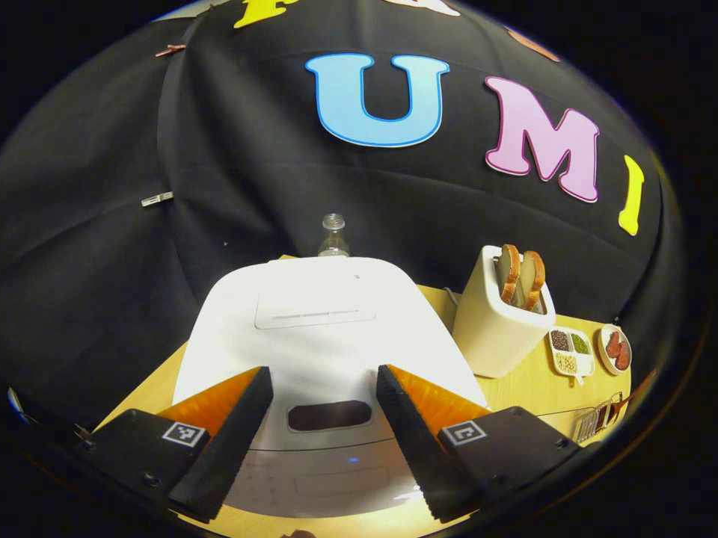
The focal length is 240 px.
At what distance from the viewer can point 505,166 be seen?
41.0 centimetres

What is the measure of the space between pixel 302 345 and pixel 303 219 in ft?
1.56

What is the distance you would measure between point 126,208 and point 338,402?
74.8cm

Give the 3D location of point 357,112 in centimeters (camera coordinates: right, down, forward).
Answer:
(1.6, -38.7, 41.8)

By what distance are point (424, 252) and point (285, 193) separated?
1.247ft

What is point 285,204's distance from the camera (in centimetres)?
56.5

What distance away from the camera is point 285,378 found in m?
0.14

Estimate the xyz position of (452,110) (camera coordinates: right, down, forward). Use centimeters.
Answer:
(21.8, -37.6, 37.3)

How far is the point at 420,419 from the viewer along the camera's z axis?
8.4cm

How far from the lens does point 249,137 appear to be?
1.535 feet

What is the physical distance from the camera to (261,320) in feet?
0.62

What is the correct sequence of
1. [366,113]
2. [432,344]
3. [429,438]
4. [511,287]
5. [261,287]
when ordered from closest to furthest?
[429,438] < [432,344] < [261,287] < [511,287] < [366,113]

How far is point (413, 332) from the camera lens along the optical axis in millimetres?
189

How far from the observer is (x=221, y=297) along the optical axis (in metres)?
0.21

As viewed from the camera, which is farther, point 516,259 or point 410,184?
point 410,184

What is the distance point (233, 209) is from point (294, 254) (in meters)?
0.23

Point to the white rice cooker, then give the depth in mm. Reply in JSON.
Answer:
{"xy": [325, 329], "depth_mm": 186}

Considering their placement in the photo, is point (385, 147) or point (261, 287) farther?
point (385, 147)
